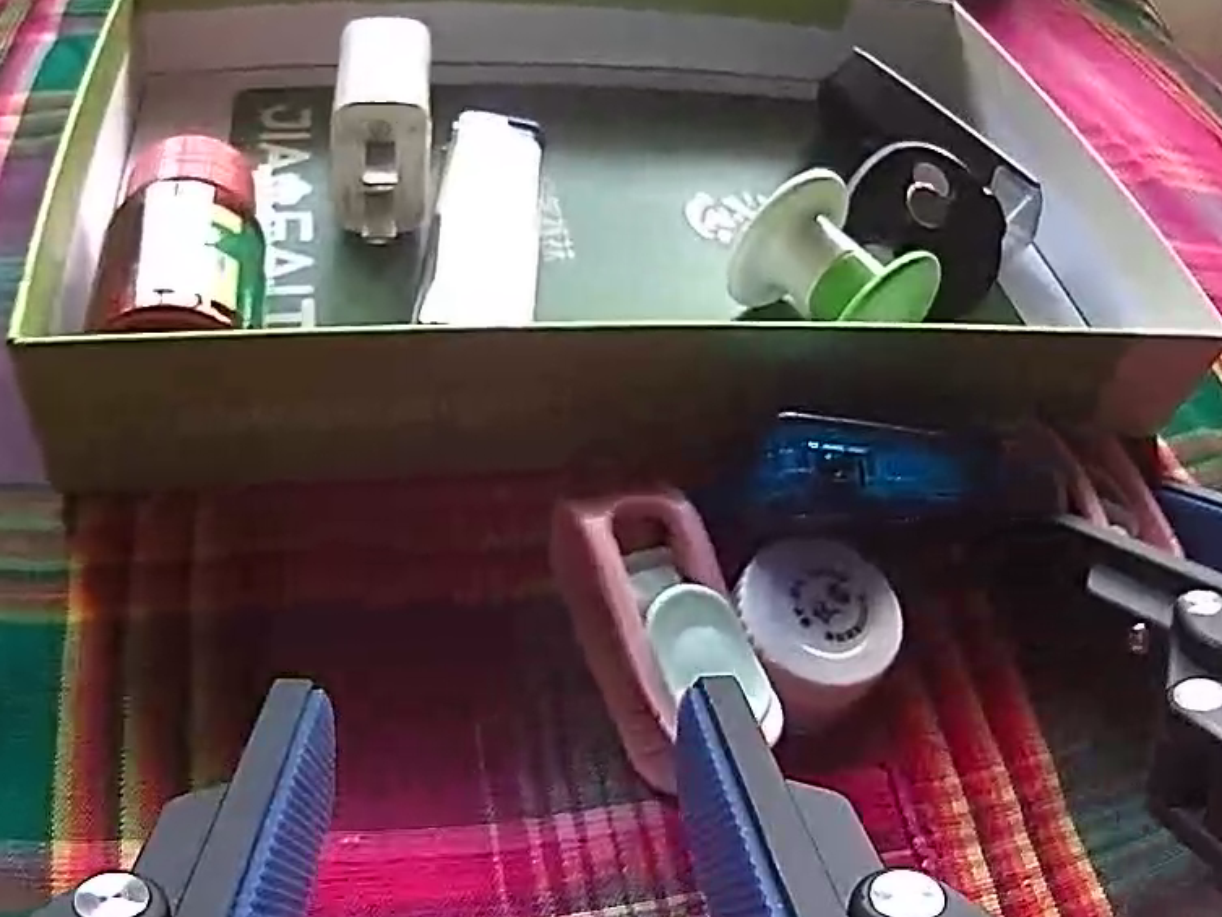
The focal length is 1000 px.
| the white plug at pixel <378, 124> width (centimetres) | 2.0 |
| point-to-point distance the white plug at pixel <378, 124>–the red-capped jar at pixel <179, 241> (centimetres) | 5.5 |
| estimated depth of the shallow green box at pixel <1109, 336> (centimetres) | 16.8 |
